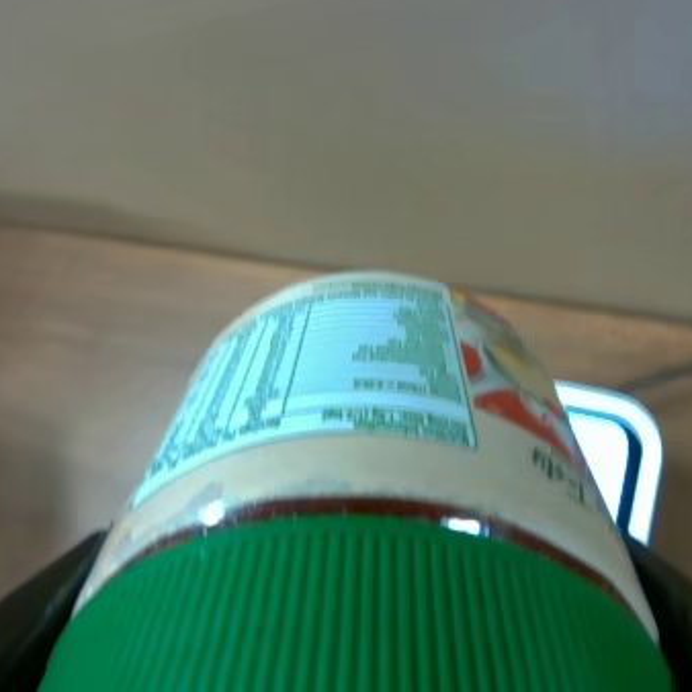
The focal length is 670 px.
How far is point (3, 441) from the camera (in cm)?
54.9
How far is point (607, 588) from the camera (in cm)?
6.8
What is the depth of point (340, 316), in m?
0.090
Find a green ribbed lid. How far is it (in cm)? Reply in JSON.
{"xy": [306, 602], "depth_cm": 5.6}
